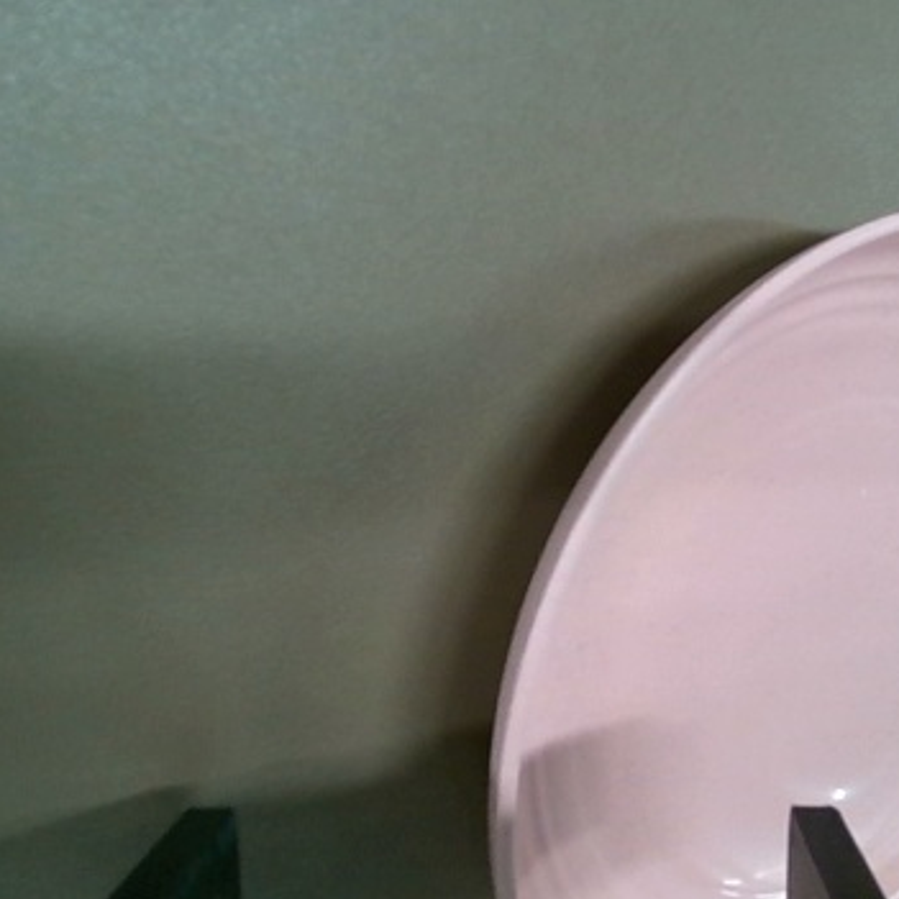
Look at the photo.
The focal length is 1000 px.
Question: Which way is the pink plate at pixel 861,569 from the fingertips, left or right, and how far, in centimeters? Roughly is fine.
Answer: Compared with the fingertips, the pink plate at pixel 861,569 sits off to the side by 7 centimeters to the right.

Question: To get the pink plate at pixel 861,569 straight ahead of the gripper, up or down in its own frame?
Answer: In the end effector's frame, pointing straight at the pink plate at pixel 861,569 requires the gripper to move up.

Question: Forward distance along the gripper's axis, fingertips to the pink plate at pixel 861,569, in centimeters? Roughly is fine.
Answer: Along the tool axis, the pink plate at pixel 861,569 sits beyond the tool tip by 6 centimeters.

